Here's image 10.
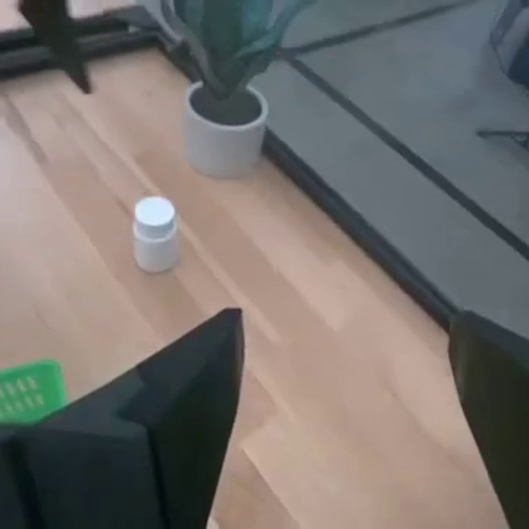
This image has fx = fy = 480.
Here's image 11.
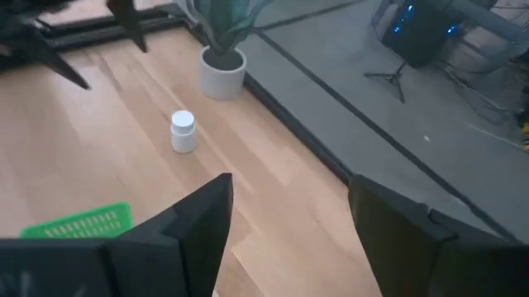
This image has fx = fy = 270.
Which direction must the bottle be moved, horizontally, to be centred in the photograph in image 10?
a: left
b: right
b
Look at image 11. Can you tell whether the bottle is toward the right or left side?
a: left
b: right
a
